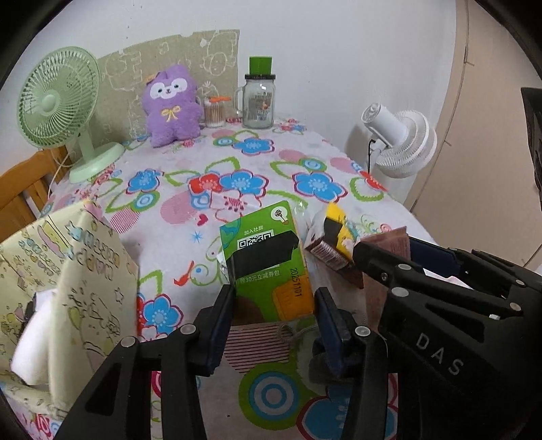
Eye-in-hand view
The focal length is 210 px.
**How far is pixel x=166, y=275 from me, looking through this camera (centimetres)? Round it.**
18 centimeters

**What distance separates pixel x=269, y=389 from the camera (centimetres)? Round it.**
12 centimeters

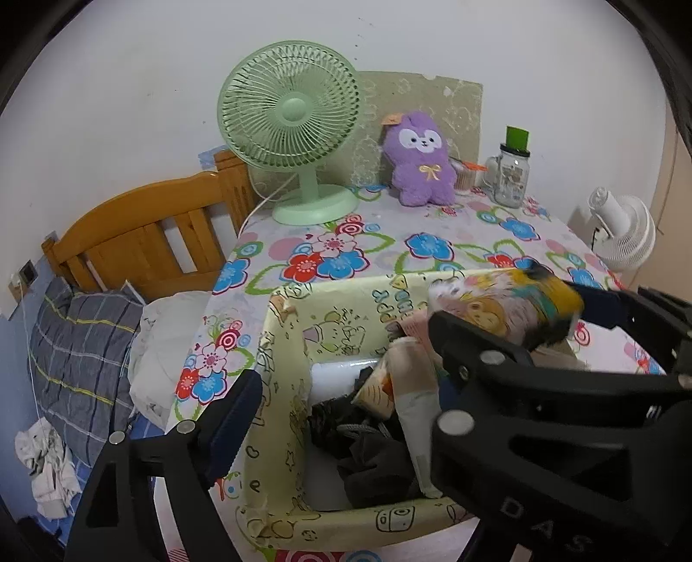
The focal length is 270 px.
**How far is pixel x=397, y=509 from me, looking through this camera (centimetres)? Round it.**
9 centimeters

**What distance separates pixel x=428, y=186 from the camera (centimetres)? Round it.**
46 centimeters

